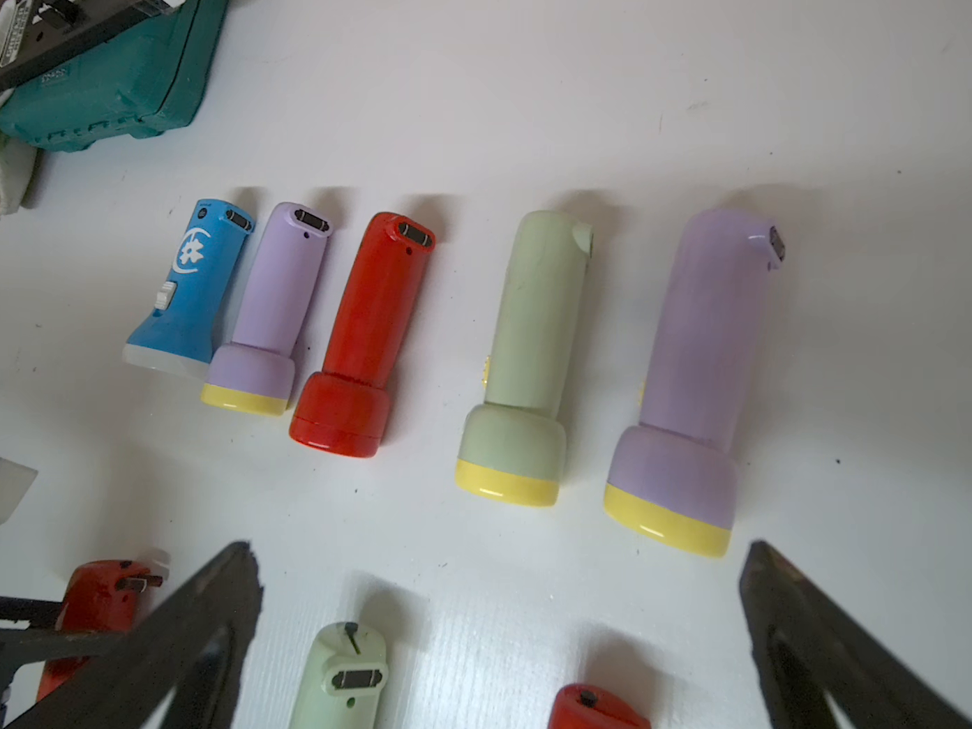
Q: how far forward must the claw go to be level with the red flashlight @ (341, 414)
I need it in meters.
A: Estimated 0.126 meters.
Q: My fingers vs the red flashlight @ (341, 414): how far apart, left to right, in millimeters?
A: Around 81 millimeters left.
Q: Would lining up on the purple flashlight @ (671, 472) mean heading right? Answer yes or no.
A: yes
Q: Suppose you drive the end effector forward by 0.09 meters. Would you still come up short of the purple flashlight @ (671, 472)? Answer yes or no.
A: no
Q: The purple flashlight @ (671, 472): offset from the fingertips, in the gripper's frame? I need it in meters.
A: Move 0.061 meters right, 0.037 meters down and 0.065 meters forward.
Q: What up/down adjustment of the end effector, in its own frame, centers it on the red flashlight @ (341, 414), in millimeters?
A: The up/down offset of the red flashlight @ (341, 414) from the tool axis, in gripper coordinates, is 62 millimeters down.
